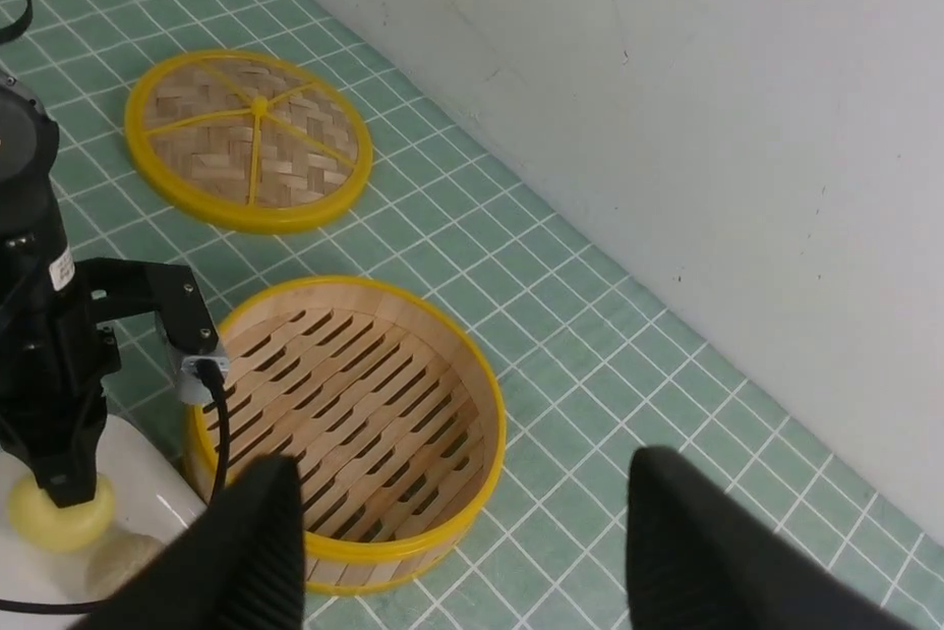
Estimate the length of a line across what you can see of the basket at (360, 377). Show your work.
Actual span ≈ 23.4 cm
Opposite edges: (356, 279), (375, 589)
Apparent span = sqrt((375 - 356)^2 + (589 - 279)^2) = 311 px
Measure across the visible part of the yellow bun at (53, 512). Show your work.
Actual span ≈ 6.0 cm
Opposite edges: (7, 512), (113, 514)
Apparent span = sqrt((113 - 7)^2 + (514 - 512)^2) = 106 px
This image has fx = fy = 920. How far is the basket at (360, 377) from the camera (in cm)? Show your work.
Depth = focal length * actual span / apparent span = 920 * 23.4 / 311 = 69.2 cm
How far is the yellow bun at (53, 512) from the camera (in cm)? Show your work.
Depth = focal length * actual span / apparent span = 920 * 6.0 / 106 = 52.1 cm
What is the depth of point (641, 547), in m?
0.11
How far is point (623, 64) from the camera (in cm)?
82.4
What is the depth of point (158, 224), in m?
0.79
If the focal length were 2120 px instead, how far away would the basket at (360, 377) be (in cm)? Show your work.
Depth = focal length * actual span / apparent span = 2120 * 23.4 / 311 = 159.5 cm
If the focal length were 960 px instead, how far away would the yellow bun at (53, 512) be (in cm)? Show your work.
Depth = focal length * actual span / apparent span = 960 * 6.0 / 106 = 54.3 cm
